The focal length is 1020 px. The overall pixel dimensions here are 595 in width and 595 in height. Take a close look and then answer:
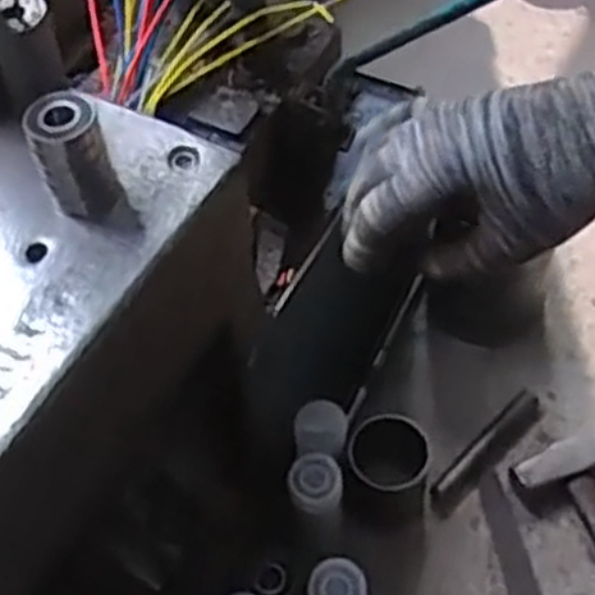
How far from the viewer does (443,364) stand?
102.5 cm

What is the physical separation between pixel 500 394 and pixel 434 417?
0.228 feet

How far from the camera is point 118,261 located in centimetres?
56.1

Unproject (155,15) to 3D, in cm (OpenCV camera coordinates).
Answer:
(-10.9, -21.5, 76.4)

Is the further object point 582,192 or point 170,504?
point 170,504

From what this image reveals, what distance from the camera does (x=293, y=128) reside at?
86.0 cm

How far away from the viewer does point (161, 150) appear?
2.010 feet

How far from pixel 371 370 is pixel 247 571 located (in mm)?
233

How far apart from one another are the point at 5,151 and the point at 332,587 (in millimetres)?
394

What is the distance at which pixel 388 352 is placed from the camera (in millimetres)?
1016

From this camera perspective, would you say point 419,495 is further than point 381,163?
Yes

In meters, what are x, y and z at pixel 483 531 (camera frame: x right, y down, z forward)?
(0.163, 0.203, 0.915)

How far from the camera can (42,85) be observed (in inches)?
23.92

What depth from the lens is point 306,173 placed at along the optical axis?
90.2 cm

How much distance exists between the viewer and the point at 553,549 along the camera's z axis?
0.915 meters

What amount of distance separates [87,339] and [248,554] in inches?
16.12

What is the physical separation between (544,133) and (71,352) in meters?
0.260

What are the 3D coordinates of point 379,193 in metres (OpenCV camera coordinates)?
(0.040, -0.051, 0.496)

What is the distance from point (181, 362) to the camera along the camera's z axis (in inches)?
33.81

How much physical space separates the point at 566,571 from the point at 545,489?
0.230ft

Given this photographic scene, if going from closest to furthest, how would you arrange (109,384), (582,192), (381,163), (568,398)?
(582,192), (381,163), (109,384), (568,398)

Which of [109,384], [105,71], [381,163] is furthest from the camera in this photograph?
[109,384]

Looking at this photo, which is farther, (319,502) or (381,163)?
(319,502)
